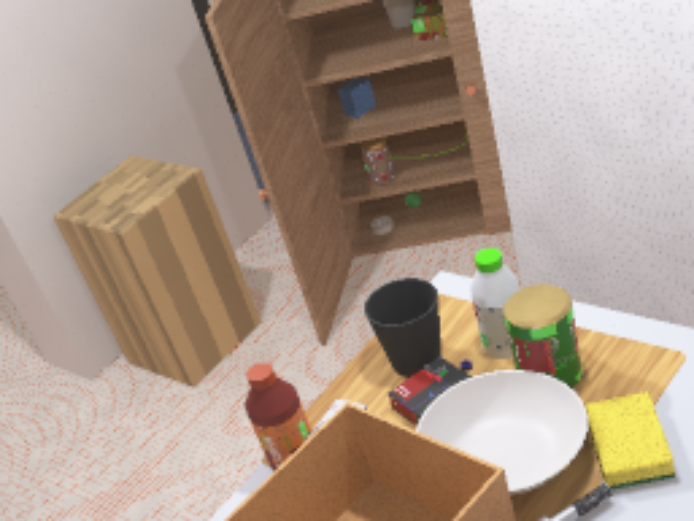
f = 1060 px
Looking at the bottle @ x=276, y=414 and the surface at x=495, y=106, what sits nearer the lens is the bottle @ x=276, y=414.
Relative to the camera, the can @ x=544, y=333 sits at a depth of 1.135m.
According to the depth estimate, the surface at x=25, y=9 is 2.481m from the camera.
